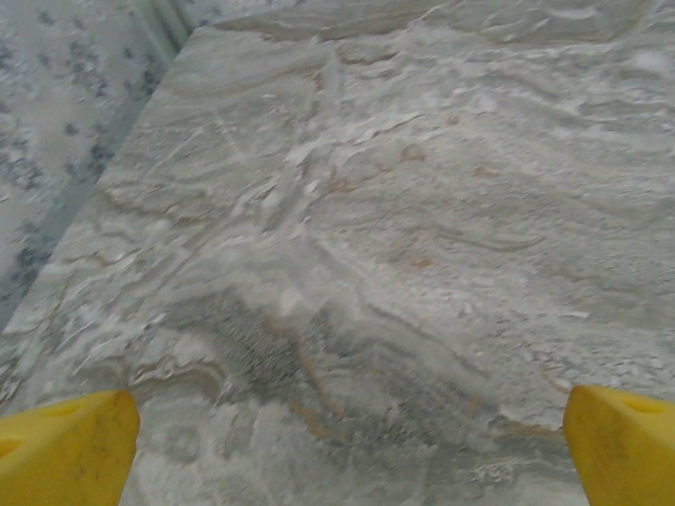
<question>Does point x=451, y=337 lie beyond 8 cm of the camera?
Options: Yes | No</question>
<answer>Yes</answer>
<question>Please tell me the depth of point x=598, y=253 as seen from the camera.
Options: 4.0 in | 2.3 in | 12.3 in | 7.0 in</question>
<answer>7.0 in</answer>
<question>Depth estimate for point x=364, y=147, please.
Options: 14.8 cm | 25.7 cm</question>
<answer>25.7 cm</answer>
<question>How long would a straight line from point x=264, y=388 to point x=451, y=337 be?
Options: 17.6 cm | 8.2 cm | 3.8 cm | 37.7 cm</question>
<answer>8.2 cm</answer>
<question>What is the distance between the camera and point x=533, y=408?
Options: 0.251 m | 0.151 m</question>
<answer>0.151 m</answer>
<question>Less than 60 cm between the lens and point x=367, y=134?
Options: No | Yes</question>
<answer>Yes</answer>
